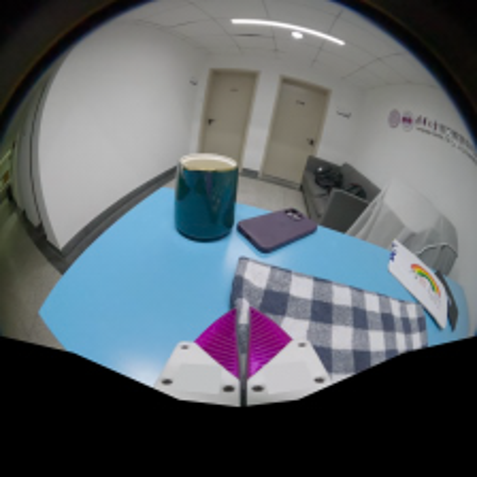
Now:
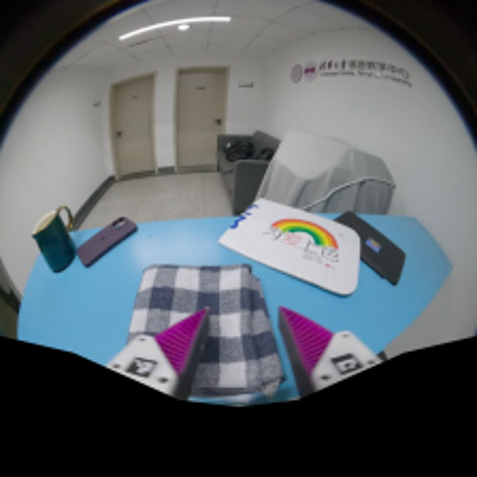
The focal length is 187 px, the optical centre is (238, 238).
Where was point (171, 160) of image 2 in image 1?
[257, 165]
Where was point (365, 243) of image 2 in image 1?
[447, 298]
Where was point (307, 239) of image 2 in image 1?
[428, 285]
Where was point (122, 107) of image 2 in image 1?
[219, 96]
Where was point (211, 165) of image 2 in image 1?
[294, 182]
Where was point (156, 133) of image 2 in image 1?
[249, 133]
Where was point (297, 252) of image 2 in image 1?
[426, 292]
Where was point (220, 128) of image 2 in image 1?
[312, 149]
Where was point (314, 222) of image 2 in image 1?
[428, 272]
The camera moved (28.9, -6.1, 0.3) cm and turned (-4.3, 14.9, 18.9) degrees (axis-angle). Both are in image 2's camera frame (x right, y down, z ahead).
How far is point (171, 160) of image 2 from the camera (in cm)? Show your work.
Match in image 1: (257, 165)
Lens distortion: too large to triangulate
Depth by eye ≈ 322.9 cm
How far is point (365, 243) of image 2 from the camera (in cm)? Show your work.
Match in image 1: (447, 298)
Lens distortion: too large to triangulate
Depth by eye ≈ 40.9 cm
